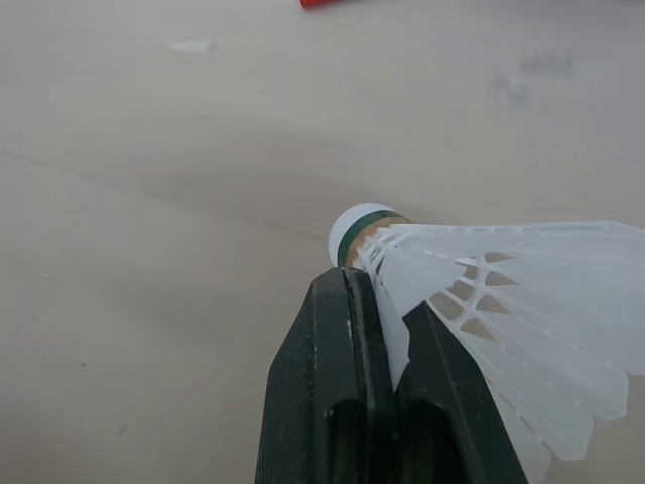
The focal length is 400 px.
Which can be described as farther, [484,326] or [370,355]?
[484,326]

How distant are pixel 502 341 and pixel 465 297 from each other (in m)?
0.016

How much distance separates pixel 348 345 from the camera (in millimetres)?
64

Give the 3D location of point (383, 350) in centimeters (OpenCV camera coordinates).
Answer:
(1.0, 1.8, 6.5)

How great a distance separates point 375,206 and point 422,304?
53 mm

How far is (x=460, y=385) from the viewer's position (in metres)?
0.061

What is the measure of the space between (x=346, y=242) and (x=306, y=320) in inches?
1.81

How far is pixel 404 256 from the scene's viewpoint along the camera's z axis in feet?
0.287

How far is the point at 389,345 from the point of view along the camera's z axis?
66mm

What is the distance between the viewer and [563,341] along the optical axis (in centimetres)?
10.4

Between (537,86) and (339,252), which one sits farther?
(537,86)

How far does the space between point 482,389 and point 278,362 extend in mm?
33

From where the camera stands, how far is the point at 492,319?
11.1cm

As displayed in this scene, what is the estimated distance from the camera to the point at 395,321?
0.225 feet

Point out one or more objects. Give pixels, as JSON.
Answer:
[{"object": "shuttlecock", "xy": [484, 272]}]

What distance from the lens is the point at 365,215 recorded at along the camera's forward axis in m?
0.115

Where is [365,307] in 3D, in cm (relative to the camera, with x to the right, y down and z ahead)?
(0.8, 1.2, 7.1)

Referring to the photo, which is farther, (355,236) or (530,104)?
(530,104)
